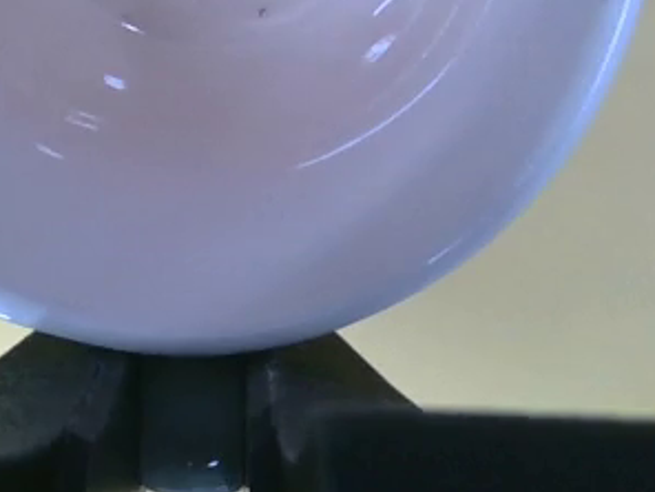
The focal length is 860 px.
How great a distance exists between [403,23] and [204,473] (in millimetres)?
62

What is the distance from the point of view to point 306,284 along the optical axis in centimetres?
9.5

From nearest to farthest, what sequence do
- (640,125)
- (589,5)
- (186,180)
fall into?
(589,5), (186,180), (640,125)

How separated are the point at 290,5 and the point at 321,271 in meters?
0.05

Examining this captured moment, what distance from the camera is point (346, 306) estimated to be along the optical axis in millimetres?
92

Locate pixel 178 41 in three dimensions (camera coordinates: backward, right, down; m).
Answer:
(-0.127, -0.023, -0.031)

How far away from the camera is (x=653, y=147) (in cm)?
17.6

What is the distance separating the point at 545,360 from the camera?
0.20 metres

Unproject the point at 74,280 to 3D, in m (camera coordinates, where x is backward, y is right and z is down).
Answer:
(-0.092, -0.027, 0.004)

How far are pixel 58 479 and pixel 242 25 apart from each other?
80 mm

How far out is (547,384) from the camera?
203mm

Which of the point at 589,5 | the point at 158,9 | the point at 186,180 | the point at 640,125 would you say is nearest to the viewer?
the point at 589,5

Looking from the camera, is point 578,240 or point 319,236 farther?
point 578,240

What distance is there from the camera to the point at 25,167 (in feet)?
0.33

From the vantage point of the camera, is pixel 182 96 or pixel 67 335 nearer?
pixel 67 335

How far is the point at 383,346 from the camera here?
20.1cm

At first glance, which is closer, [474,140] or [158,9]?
[474,140]

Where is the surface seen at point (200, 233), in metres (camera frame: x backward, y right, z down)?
(-0.100, -0.015, -0.001)

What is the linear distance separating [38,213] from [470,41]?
0.178 feet

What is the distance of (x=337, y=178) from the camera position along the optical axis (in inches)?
4.10

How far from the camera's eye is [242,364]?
10.1 cm

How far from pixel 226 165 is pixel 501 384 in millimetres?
116
